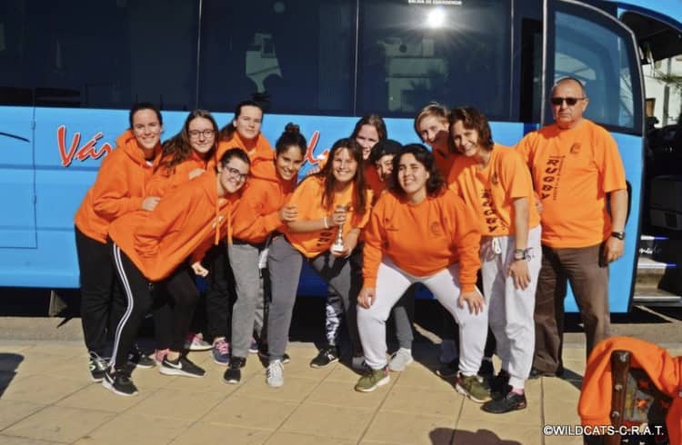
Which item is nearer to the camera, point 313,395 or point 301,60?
point 313,395

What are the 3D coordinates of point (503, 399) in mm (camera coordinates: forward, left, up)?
(4441, -1043, -1137)

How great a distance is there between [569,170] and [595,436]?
231 centimetres

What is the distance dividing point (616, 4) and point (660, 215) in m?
2.26

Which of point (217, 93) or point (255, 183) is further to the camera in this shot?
point (217, 93)

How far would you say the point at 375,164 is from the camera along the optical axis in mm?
5004

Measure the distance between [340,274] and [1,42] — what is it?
3801mm

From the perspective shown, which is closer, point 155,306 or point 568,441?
point 568,441

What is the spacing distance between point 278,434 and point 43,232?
10.9ft

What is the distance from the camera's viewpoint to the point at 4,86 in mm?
6145

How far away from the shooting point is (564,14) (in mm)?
5766

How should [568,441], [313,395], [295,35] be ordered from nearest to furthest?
1. [568,441]
2. [313,395]
3. [295,35]

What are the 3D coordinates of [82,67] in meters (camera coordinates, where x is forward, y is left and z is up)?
(6.09, 2.28, 1.37)

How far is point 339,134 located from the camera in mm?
5918

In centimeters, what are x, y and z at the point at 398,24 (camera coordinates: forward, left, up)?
(583, -49, 167)

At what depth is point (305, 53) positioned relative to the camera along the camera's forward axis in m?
5.93

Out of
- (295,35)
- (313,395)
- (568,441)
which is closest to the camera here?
(568,441)

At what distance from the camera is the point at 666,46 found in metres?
6.79

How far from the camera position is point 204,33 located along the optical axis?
6.03 meters

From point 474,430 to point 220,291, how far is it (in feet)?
7.35

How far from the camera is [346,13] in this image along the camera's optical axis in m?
5.90

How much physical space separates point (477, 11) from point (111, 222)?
11.2 ft

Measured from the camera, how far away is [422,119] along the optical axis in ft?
15.9
